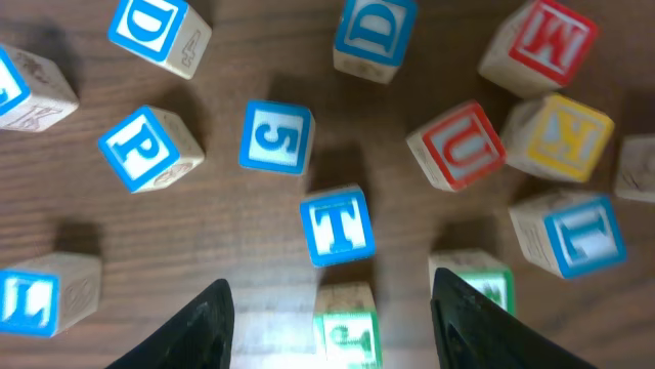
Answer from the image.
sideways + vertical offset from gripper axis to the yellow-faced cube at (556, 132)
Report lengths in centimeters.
right by 10.2 centimeters and up by 3.1 centimeters
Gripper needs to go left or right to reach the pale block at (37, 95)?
left
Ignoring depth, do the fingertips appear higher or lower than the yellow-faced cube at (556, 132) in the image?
lower
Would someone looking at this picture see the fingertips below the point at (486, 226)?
yes
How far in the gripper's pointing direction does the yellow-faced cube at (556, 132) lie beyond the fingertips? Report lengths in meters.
0.070 meters
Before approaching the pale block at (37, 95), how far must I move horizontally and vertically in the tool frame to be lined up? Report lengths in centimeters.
left by 13.8 centimeters and up by 4.4 centimeters
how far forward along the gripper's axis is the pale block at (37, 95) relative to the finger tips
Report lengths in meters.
0.088 meters
